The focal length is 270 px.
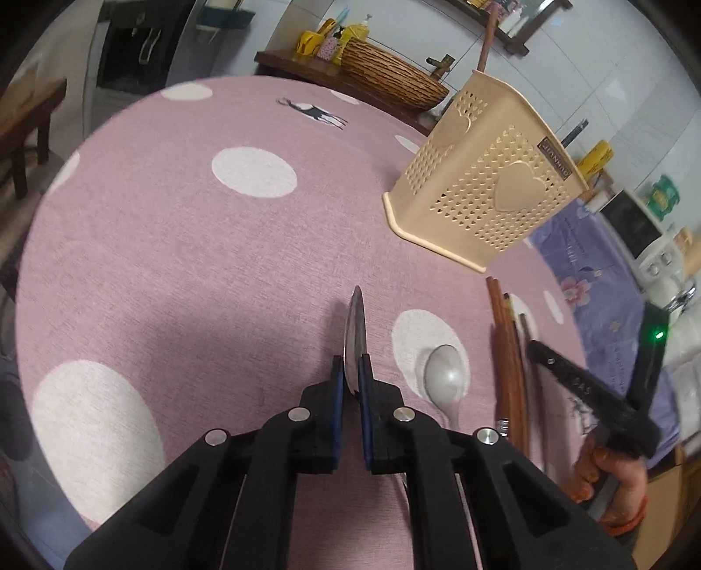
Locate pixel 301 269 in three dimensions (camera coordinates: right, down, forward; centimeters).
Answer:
(-2.9, -1.4, 15.3)

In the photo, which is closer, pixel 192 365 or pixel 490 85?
pixel 192 365

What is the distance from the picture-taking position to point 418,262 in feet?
0.712

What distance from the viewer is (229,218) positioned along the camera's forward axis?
0.481 feet

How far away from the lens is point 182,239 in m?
0.123

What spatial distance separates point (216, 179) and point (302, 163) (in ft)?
0.279

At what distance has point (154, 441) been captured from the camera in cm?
7.1

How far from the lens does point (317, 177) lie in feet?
0.706

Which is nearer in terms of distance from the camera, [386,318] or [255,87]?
[386,318]

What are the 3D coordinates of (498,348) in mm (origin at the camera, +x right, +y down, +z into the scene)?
(127, 47, 203)

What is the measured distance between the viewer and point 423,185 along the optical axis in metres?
0.193

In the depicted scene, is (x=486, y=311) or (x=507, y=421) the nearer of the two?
(x=507, y=421)

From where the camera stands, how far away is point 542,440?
179 mm

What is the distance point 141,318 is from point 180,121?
0.201m

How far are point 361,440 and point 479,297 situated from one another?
187 millimetres

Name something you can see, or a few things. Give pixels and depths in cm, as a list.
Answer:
- shiny steel spoon (356,325): 12.9 cm
- wicker basket (390,83): 59.5 cm

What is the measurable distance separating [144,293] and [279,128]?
22.5 cm

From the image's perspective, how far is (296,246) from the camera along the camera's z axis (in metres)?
0.161
